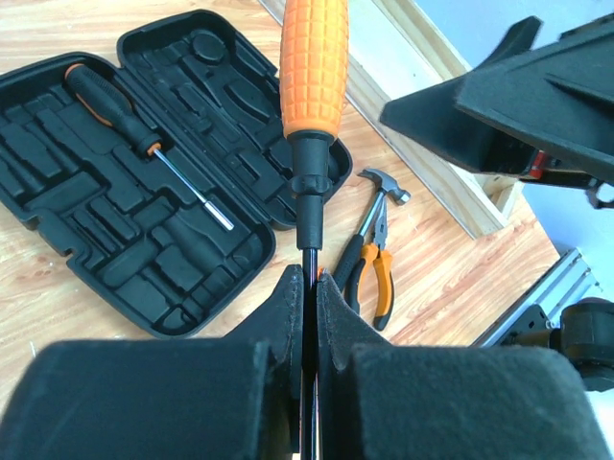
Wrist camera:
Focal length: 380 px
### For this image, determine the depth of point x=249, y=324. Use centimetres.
9.0 cm.

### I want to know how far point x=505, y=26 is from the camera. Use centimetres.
64.7 cm.

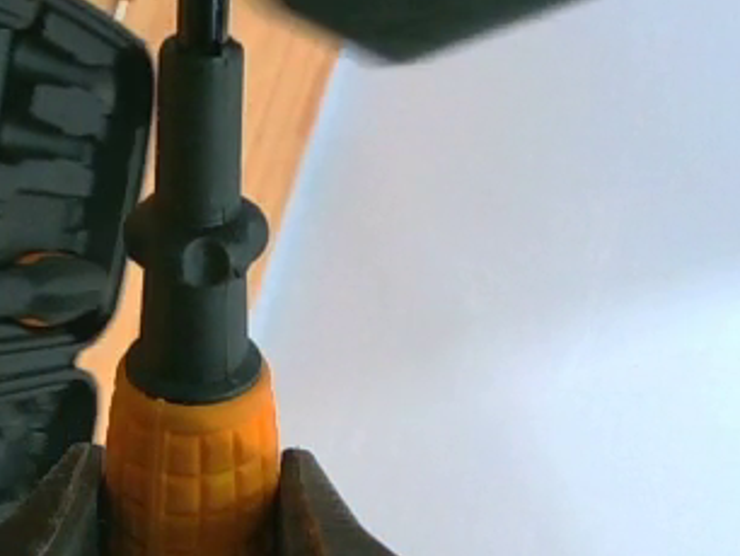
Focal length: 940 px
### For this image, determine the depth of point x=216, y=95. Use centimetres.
10.2 cm.

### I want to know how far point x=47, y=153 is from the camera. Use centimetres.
38.0 cm.

